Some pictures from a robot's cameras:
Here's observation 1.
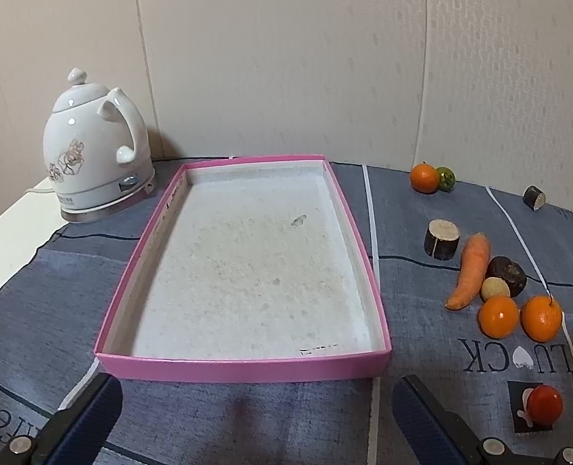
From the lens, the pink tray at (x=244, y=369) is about 0.174 metres away.
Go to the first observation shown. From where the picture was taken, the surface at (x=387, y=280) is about 0.264 metres away.
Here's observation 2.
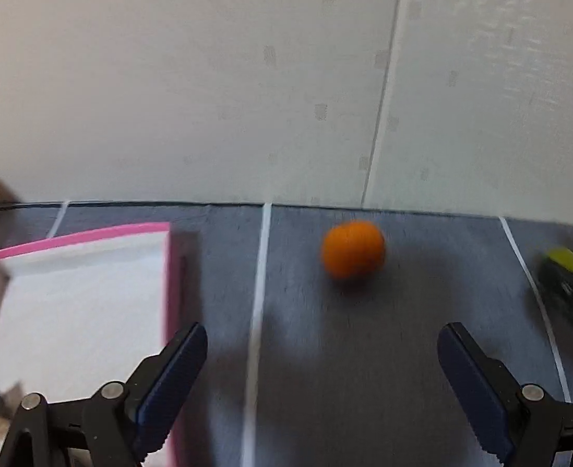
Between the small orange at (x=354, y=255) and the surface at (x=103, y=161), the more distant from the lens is the surface at (x=103, y=161).
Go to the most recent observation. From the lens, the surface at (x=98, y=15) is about 0.136 metres away.
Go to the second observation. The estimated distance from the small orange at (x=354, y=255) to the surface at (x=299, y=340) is 0.056 metres.
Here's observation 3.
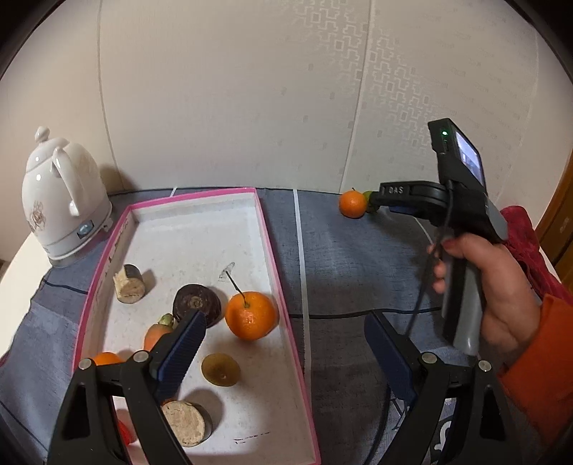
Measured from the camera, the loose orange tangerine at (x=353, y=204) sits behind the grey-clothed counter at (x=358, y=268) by 0.043 metres.
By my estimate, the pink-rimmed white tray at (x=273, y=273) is 0.188 metres from the camera.
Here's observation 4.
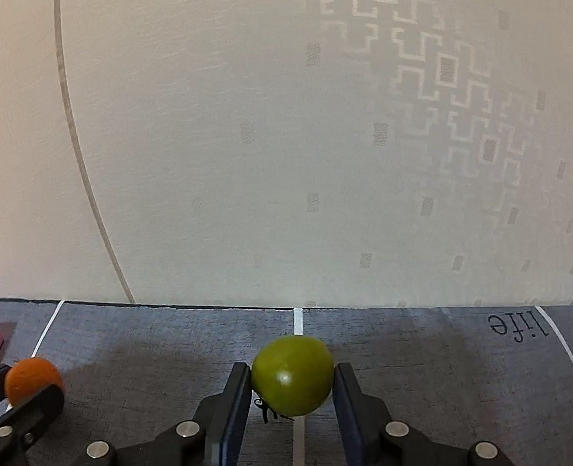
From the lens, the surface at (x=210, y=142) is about 0.161 metres away.
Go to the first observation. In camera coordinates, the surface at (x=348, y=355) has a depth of 0.170 metres.
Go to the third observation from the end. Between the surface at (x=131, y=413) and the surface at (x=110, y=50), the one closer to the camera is the surface at (x=131, y=413).
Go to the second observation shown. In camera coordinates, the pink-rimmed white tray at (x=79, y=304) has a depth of 0.185 metres.
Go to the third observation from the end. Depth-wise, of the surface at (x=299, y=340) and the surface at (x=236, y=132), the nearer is the surface at (x=299, y=340).
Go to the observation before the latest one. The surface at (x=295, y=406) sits 0.132 metres from the camera.
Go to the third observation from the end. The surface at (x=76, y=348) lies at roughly 0.164 metres from the camera.
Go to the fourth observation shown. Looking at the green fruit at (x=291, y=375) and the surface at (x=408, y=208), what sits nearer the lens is the green fruit at (x=291, y=375).
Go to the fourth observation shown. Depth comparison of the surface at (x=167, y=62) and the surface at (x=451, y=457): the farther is the surface at (x=167, y=62).
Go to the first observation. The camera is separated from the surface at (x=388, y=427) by 0.160 metres.
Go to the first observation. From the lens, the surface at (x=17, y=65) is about 0.402 metres away.
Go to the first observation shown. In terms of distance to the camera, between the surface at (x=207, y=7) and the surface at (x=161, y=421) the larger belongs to the surface at (x=207, y=7).
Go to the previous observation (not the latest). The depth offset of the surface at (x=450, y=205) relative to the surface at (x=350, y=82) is -0.088 metres.
